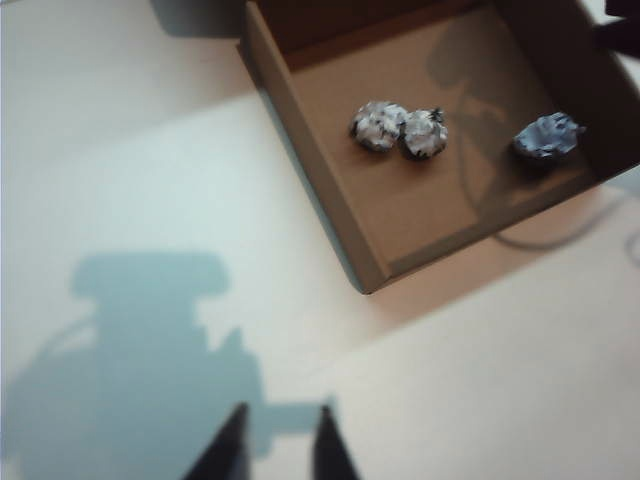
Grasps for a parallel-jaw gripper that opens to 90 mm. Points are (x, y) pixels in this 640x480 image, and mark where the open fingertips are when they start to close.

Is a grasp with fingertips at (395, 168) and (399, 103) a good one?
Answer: Yes

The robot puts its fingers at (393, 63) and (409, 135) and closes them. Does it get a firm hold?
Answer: No

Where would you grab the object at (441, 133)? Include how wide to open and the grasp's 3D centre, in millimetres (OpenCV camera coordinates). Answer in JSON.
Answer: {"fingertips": [[394, 99], [398, 172]], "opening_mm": 55, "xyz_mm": [48, -75, 323]}

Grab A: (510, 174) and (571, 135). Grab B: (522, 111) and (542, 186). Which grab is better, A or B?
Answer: B

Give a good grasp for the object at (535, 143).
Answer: [[516, 123], [557, 177]]

